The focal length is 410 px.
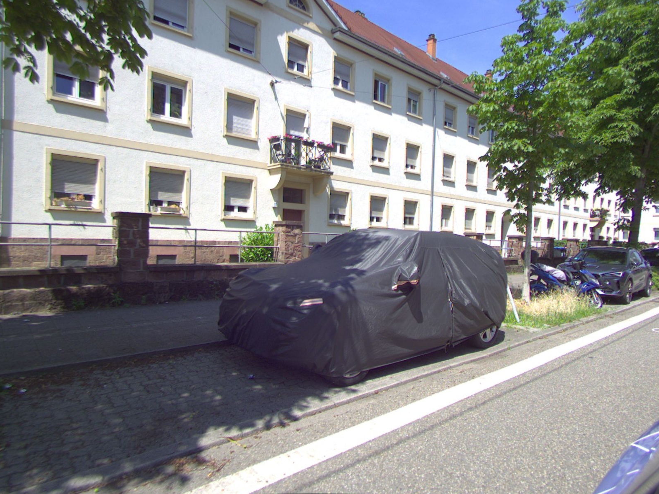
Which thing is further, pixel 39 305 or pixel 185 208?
pixel 185 208

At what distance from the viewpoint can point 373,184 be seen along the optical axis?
2047cm

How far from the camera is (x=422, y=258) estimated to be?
16.6ft

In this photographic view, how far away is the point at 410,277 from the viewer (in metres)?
4.63

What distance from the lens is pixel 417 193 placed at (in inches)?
903

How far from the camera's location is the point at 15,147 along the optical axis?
10.8 m

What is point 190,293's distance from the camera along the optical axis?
802cm

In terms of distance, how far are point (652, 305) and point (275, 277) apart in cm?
1127

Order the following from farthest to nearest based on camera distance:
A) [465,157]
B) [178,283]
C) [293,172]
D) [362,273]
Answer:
[465,157] → [293,172] → [178,283] → [362,273]

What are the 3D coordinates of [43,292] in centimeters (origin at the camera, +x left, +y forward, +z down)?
(458, 639, 71)

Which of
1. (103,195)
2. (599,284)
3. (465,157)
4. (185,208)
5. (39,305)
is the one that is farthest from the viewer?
(465,157)

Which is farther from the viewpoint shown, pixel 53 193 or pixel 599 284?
pixel 53 193

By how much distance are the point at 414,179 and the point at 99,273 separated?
1841 centimetres

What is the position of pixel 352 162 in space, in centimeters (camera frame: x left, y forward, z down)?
(-109, 1944, -386)

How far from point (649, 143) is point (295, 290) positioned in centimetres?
1708

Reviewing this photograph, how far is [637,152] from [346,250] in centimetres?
1545

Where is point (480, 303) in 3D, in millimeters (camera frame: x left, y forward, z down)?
(-2075, 5714, 747)

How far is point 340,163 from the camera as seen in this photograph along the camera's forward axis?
62.2 feet

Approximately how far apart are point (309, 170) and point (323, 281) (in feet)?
41.9

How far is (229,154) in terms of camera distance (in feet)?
49.6

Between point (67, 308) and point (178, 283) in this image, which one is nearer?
point (67, 308)

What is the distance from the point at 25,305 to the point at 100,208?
6.79 meters

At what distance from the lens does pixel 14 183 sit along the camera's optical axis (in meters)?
10.8
